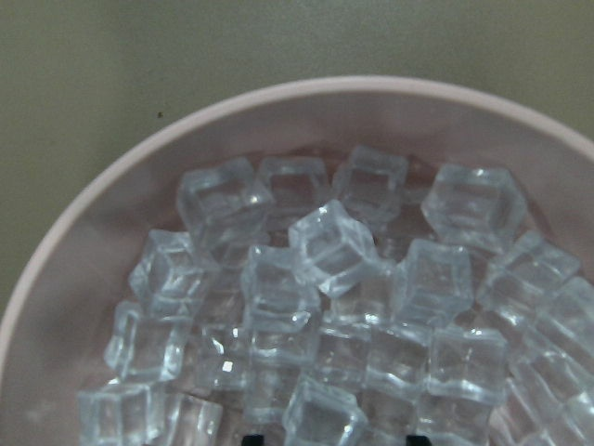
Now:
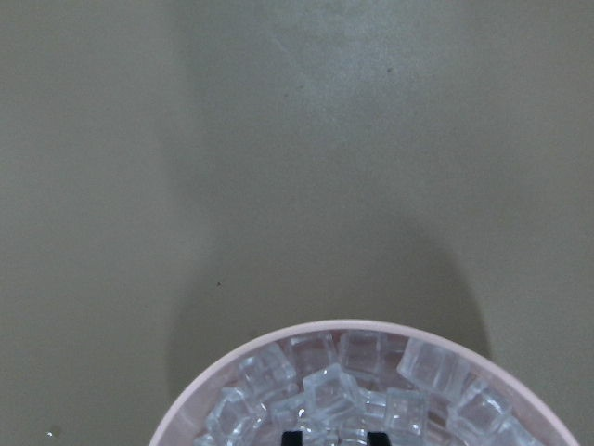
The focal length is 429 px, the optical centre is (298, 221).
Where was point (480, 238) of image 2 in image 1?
[524, 71]
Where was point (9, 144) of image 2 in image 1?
out of view
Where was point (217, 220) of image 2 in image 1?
[161, 23]
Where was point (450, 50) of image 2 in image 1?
out of view
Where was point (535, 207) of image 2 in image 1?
out of view
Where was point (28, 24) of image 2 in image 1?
out of view
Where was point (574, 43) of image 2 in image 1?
out of view
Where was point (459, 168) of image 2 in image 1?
out of view
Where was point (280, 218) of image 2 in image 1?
[253, 26]
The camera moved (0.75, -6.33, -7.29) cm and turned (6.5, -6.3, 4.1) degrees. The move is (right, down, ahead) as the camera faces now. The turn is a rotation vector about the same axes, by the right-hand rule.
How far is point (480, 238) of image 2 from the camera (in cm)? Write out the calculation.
In image 1: (524, 71)
Lens distortion: small
With the camera's turn undone = (524, 71) rotated by (-6.5, 6.3, -4.1) degrees = (568, 98)
Disparity in y = 98 - 238 = -140 px
Pixels from centre = 98 - 221 = -123 px
Depth = (focal length × move down - pixels from centre × move ahead) / disparity = (429 × (-6.33) - (-123) × (-7.29)) / (-140) = (-2715.57 - 896.67) / (-140) = -3612.24 / (-140) = 25.8 cm
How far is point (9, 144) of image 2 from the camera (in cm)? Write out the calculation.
In image 1: out of view, so can't triangulate
Depth by eye ≈ 31.1 cm
